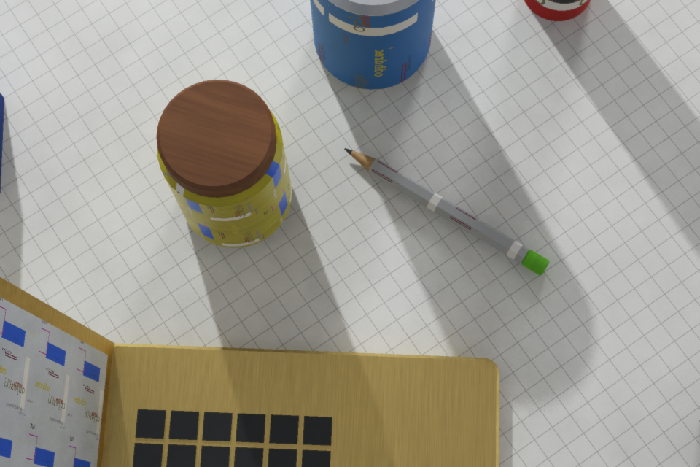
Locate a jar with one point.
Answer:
(224,163)

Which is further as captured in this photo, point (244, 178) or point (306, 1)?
point (306, 1)

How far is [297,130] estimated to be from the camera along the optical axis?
2.405 ft

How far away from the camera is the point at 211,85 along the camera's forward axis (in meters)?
0.62

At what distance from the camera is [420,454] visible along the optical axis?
66.5 cm

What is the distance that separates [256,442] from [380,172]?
6.96 inches

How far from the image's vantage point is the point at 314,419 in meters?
0.67

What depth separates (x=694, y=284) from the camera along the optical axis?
703 mm

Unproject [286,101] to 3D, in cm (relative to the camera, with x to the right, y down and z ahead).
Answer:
(-4.0, -8.3, 73.9)

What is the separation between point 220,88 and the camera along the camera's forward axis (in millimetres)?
624

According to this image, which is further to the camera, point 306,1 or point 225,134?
point 306,1

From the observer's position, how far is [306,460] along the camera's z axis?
2.179 ft

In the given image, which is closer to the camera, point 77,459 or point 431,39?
point 77,459

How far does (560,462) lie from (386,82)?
0.818 feet

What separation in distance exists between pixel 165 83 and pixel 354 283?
0.18 m

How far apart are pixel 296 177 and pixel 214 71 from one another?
88 mm

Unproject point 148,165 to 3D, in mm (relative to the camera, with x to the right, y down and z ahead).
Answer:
(-124, -42, 728)

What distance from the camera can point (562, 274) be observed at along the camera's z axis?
70.5 cm
